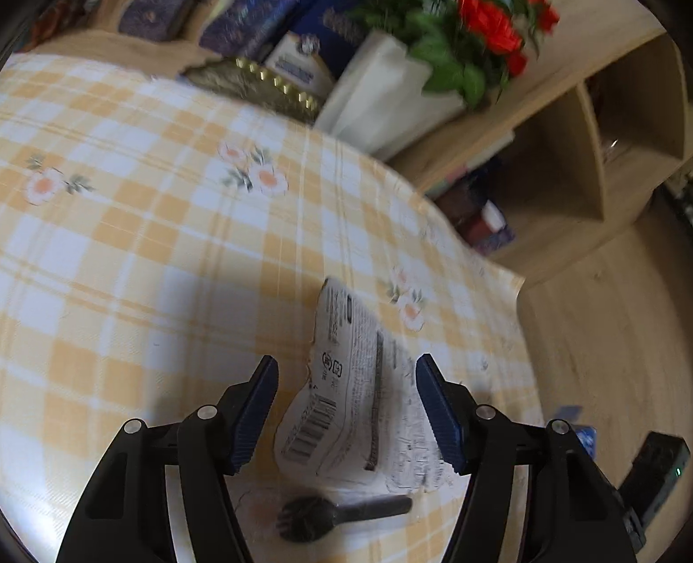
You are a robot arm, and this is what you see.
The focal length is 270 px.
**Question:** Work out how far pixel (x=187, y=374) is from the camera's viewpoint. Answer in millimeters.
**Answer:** Maybe 104 millimeters.

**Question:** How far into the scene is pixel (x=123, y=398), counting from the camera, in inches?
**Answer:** 3.1 inches.

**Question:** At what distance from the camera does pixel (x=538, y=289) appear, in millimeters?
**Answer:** Estimated at 647 millimeters.

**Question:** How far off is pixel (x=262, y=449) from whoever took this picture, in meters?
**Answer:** Somewhere near 0.110 meters.

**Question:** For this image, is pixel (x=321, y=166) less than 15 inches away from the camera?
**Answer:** yes

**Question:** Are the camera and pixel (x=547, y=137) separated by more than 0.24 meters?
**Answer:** yes

